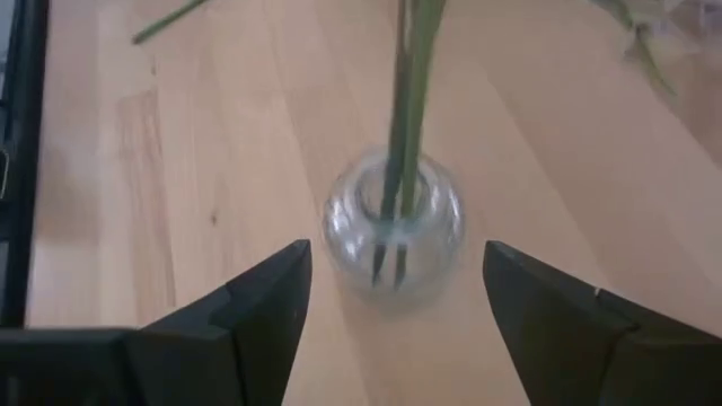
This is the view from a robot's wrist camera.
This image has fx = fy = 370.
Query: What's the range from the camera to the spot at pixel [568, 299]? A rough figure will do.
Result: approximately 7 centimetres
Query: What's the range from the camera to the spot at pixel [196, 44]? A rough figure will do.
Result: approximately 29 centimetres
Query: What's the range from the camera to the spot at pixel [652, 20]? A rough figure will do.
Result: approximately 26 centimetres
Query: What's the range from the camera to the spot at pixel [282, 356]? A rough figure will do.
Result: approximately 8 centimetres
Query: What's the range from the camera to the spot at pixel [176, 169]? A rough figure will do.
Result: approximately 25 centimetres
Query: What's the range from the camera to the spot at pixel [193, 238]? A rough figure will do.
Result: approximately 22 centimetres
